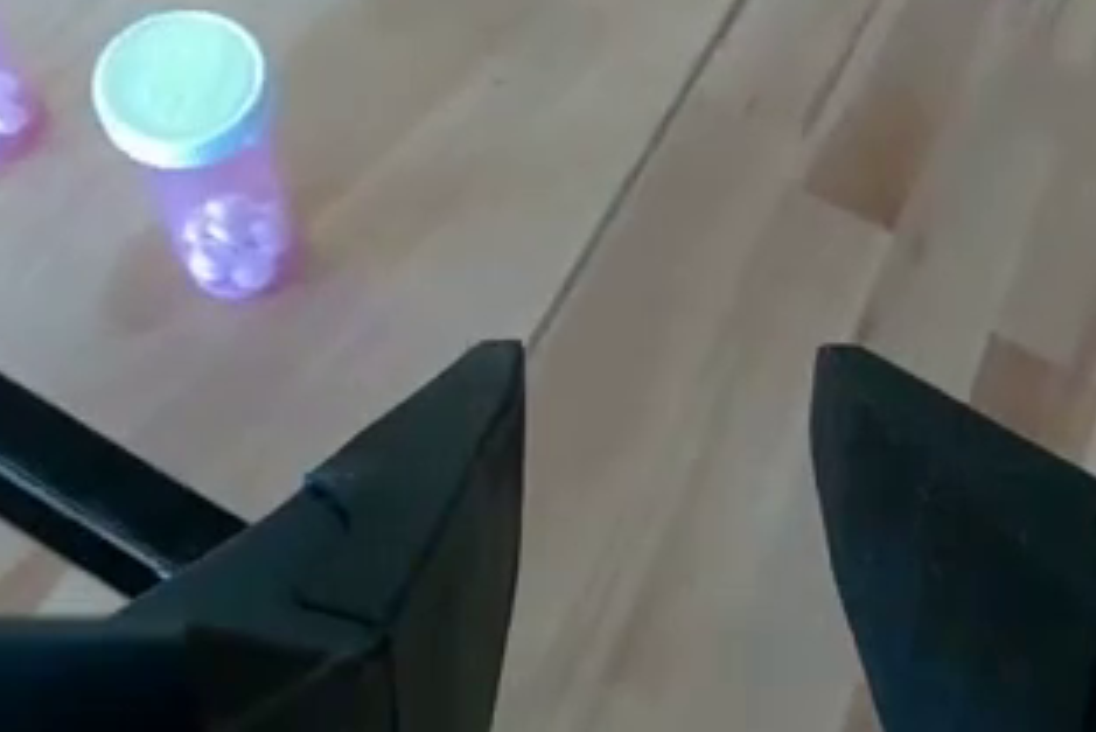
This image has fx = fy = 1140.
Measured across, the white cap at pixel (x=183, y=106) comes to 2.6 centimetres.
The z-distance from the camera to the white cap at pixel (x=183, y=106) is 17.3 centimetres.
